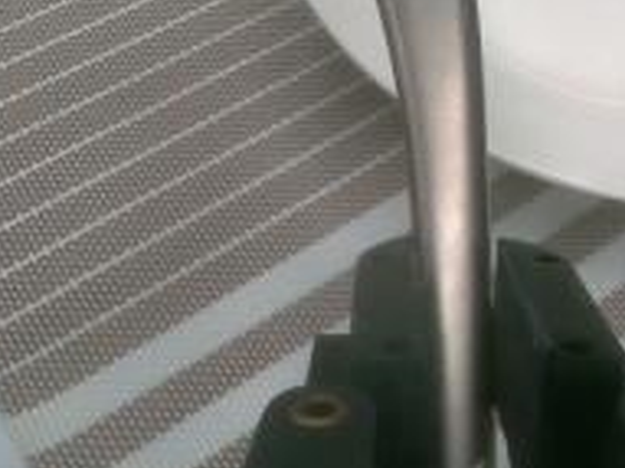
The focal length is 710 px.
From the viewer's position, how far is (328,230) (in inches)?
7.67

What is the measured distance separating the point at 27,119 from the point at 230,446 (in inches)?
4.43

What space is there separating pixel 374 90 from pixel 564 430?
157 mm

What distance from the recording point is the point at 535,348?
73 mm

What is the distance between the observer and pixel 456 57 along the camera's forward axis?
0.103m

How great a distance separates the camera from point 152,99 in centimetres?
21.5

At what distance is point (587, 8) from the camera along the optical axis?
220 millimetres

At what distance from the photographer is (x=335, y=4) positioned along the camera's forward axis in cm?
18.6

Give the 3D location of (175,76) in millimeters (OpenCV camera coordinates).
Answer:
(-40, -47, 219)

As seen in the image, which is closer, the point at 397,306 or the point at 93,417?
the point at 397,306

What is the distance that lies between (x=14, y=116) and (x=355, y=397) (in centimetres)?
17.6

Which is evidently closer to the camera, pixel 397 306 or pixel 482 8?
pixel 397 306

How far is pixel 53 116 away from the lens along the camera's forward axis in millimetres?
214

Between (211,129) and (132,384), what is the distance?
0.248ft

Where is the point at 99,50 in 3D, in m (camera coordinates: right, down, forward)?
(-0.063, -0.055, 0.224)

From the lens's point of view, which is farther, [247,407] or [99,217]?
[99,217]

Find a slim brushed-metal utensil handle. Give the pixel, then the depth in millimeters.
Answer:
(436, 109), 100 millimeters

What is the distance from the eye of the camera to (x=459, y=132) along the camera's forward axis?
0.323 feet
